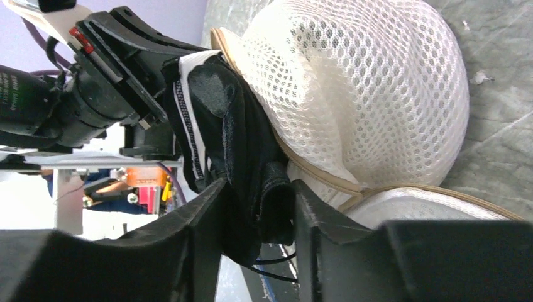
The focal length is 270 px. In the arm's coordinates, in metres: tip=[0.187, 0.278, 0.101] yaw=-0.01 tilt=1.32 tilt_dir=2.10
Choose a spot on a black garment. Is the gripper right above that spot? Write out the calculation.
Black garment: pixel (212, 102)
Going straight down, the gripper lands at: (378, 183)
Offset right in the image ≈ -0.005 m
Offset up in the image ≈ 0.043 m
Image right, in the arm's axes = (cos(yaw), sin(yaw)) = (cos(-0.01), sin(-0.01)) = (1.000, -0.010)
Image up, in the arm's axes = (-sin(yaw), cos(yaw)) = (0.010, 1.000)
Move = offset right × image right + offset up × image up = -0.005 × (1.000, -0.010) + 0.043 × (0.010, 1.000) = (-0.005, 0.043) m
Target = tip + move = (0.187, 0.278) + (-0.005, 0.043) = (0.182, 0.321) m
Distance to move = √((-0.005)² + 0.043²) = 0.043 m
Lined up (within 0.02 m)? 0.043 ≥ 0.02, so no
